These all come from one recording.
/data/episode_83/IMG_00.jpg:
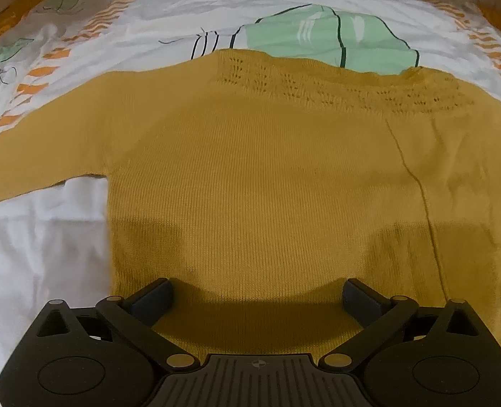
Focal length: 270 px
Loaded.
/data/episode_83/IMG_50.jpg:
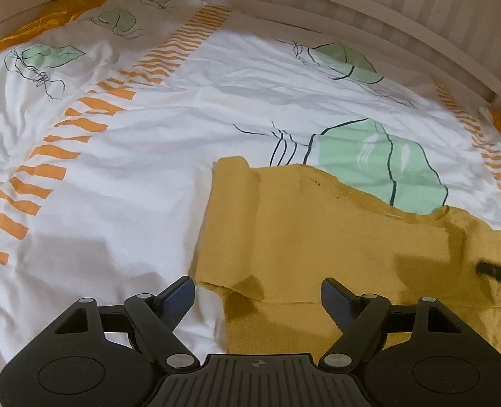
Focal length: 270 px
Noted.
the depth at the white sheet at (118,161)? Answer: roughly 0.262m
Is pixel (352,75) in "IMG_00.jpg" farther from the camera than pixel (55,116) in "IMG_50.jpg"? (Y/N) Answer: N
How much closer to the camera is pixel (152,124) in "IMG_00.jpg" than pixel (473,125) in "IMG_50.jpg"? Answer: 0.403m
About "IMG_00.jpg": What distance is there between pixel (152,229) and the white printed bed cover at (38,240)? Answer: roughly 0.095m
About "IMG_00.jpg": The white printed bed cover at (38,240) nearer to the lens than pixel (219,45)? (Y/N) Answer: Y
